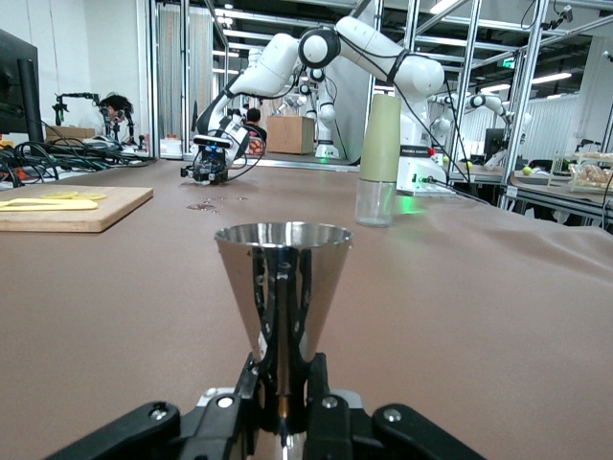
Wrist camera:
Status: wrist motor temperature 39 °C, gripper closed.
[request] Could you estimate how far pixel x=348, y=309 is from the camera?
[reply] 13.4 inches
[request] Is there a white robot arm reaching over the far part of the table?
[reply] Yes, a white robot arm reaches over the far part of the table.
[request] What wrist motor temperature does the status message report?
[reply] 39 °C
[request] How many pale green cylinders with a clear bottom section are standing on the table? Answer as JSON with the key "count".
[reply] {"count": 1}
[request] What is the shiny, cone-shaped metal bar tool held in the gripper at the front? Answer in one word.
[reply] Jigger
